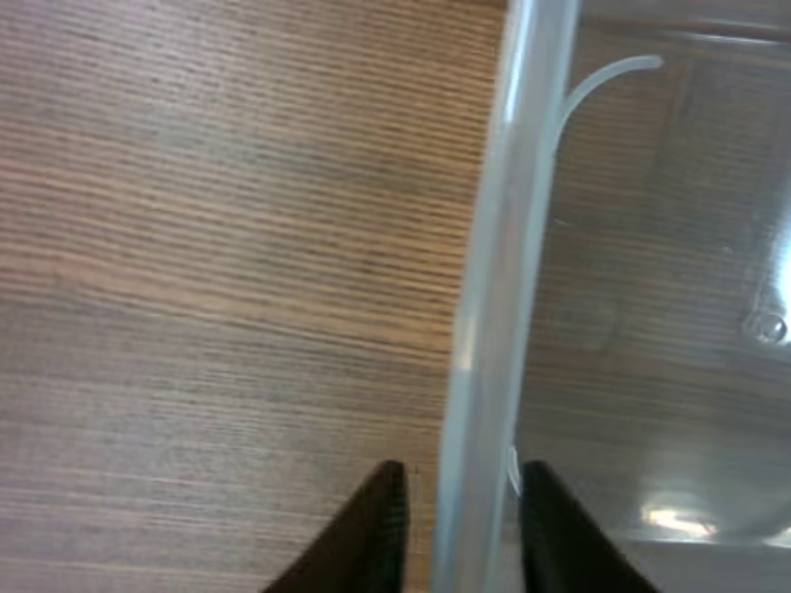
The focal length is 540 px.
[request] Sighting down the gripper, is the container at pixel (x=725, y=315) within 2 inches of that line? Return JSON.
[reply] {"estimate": false}
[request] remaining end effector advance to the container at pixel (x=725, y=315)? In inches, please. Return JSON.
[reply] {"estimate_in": 3.0}
